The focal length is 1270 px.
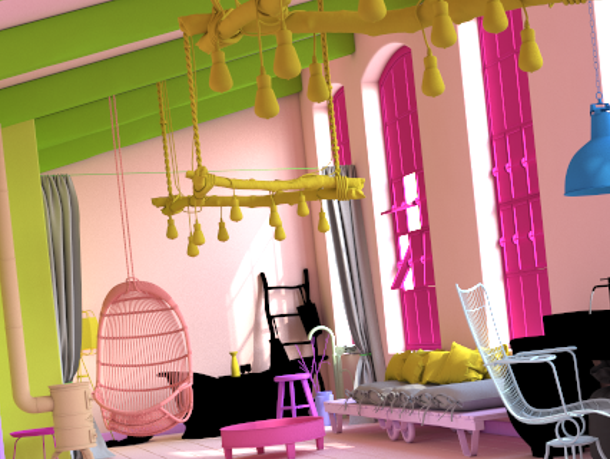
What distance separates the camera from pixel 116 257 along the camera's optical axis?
1474 centimetres

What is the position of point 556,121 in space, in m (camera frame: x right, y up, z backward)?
(1.83, 0.79, -9.22)

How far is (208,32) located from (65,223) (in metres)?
7.27

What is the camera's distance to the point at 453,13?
5473 millimetres

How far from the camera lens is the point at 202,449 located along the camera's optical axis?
12.3 metres

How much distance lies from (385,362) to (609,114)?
6.32m

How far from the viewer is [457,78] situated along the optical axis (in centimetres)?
1091

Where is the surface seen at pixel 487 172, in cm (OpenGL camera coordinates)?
(155, 49, -1080)

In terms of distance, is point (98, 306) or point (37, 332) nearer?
point (37, 332)

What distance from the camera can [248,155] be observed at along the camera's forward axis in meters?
15.3

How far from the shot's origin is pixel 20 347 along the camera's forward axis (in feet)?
32.1

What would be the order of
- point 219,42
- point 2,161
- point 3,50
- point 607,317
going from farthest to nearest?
1. point 2,161
2. point 3,50
3. point 607,317
4. point 219,42

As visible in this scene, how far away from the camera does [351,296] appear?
13.4 metres

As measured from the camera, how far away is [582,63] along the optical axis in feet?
28.9

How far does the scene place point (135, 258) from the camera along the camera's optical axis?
48.5 feet

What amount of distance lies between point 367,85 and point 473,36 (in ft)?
8.51

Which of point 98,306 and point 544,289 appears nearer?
point 544,289

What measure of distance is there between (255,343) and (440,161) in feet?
14.8

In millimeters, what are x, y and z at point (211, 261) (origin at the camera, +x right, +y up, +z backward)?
(-1074, -383, -15027)

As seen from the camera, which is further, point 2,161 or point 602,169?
point 2,161

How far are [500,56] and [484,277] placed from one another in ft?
6.04

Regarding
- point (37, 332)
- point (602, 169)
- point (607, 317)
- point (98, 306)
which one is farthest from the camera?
point (98, 306)

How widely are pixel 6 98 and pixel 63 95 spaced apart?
431 millimetres
